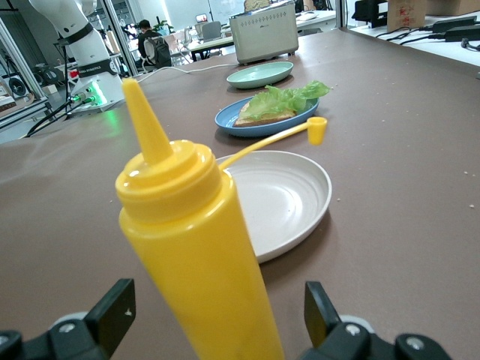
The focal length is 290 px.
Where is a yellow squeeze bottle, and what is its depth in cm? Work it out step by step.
Position in the image: (182, 223)
Endpoints: (129, 241), (240, 209)
Size in pixels = sqrt((240 - 129)^2 + (241 - 209)^2) = 116 px
Real size ≈ 4.1 cm
Depth = focal length * real size / size in pixels = 290 * 4.1 / 116 = 10.2 cm
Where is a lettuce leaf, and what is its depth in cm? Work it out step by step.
Position in the image: (275, 100)
Endpoints: (249, 105), (328, 91)
Size in pixels = sqrt((328 - 249)^2 + (105 - 91)^2) = 80 px
Real size ≈ 14.8 cm
Depth = focal length * real size / size in pixels = 290 * 14.8 / 80 = 53.6 cm
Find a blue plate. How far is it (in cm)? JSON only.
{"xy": [226, 118], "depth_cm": 57.7}
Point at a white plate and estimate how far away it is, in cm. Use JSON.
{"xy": [283, 187], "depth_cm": 33.7}
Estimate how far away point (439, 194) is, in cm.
27.9
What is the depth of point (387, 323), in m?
0.186
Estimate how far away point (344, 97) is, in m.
0.576
